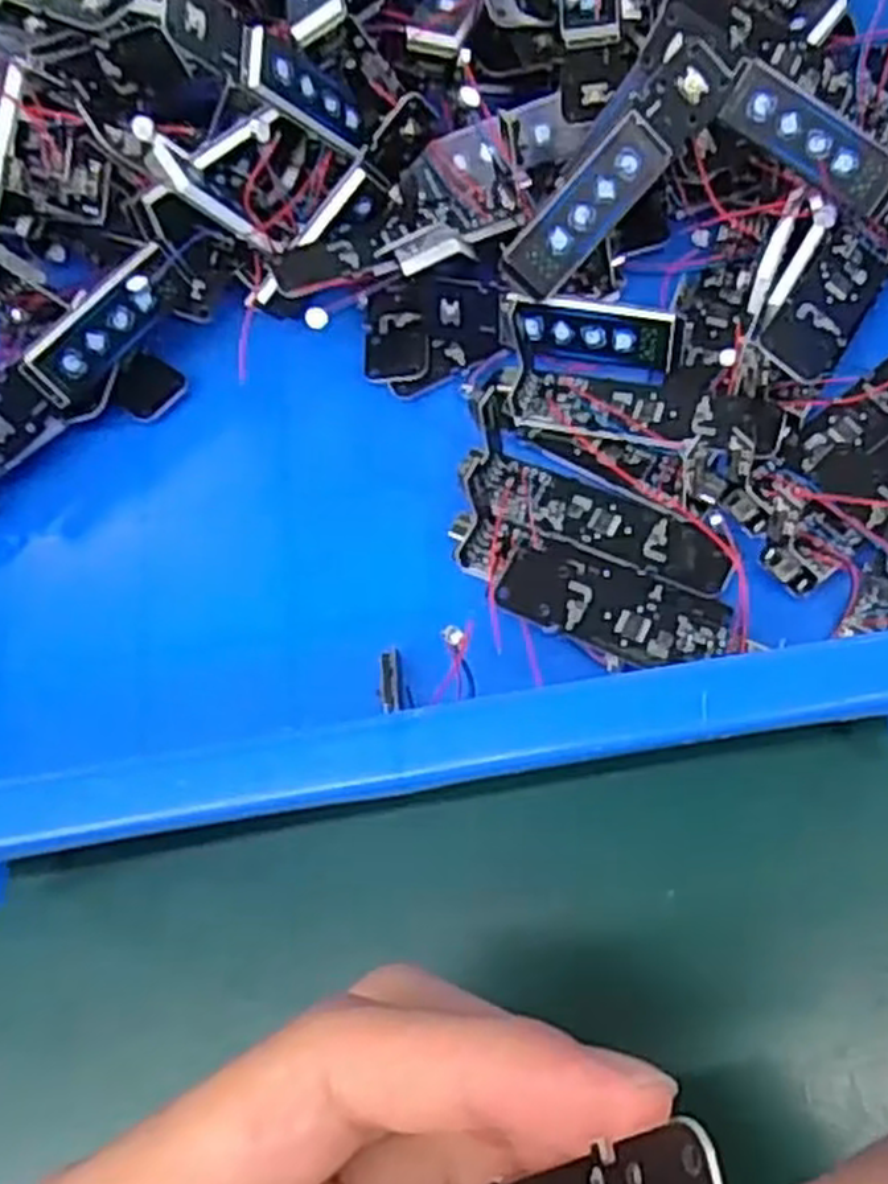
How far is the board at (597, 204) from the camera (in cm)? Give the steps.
Opposite edges: (654, 131), (516, 286)
Real size ≈ 5.7 cm
Apparent size = √((654 - 516)² + (286 - 131)²) = 208 px
Focal length ≈ 1020 px
Distance from the camera = focal length · real size / apparent size = 1020 · 5.7 / 208 = 28.0 cm
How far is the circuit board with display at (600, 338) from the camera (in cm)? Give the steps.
Opposite edges: (502, 312), (676, 332)
Real size ≈ 5.1 cm
Apparent size = √((676 - 502)² + (332 - 312)²) = 175 px
Distance from the camera = focal length · real size / apparent size = 1020 · 5.1 / 175 = 29.7 cm
